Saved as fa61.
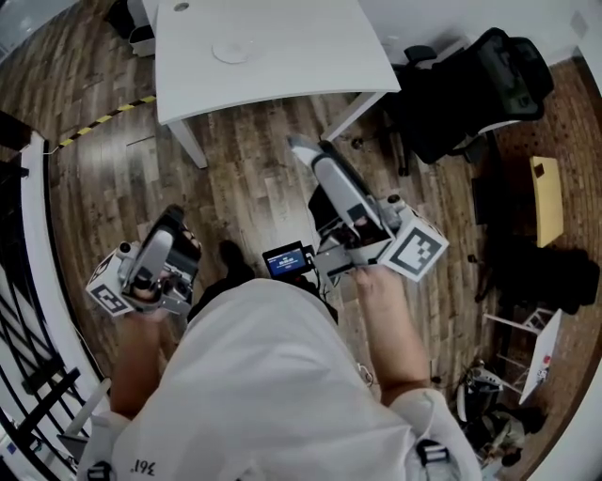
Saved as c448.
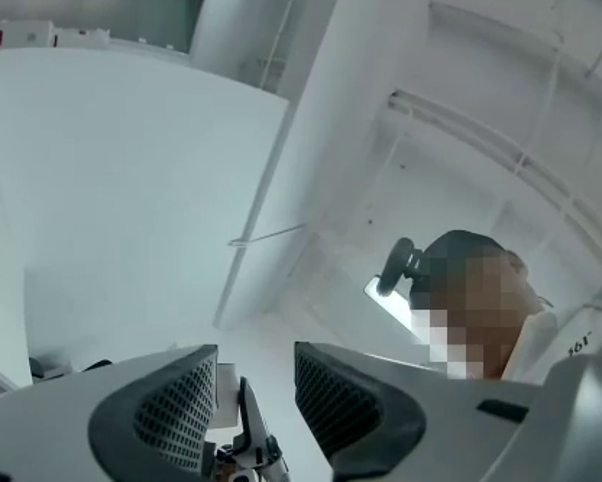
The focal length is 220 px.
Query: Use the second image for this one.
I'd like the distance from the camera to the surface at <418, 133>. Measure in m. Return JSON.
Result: {"value_m": 2.00}
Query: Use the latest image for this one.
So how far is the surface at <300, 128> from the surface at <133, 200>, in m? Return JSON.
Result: {"value_m": 1.13}
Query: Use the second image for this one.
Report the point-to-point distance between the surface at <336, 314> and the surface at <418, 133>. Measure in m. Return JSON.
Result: {"value_m": 2.24}
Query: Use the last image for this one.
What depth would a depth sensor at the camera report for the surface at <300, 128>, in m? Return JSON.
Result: {"value_m": 1.39}
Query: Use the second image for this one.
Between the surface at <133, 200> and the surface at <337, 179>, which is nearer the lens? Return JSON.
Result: {"value": "surface at <133, 200>"}
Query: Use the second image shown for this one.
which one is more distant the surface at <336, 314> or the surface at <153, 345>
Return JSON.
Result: {"value": "surface at <336, 314>"}
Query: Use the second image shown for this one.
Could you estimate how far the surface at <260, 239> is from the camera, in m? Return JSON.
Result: {"value_m": 1.88}
